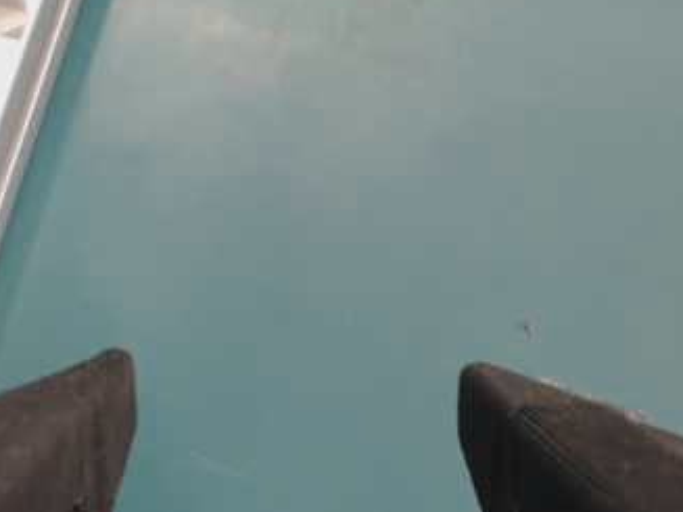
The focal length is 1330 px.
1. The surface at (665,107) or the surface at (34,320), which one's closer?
The surface at (34,320)
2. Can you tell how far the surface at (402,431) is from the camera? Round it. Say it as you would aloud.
Twenty-eight centimetres
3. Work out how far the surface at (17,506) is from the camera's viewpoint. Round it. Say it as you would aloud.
Eleven centimetres
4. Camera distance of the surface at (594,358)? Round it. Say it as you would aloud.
Thirty centimetres
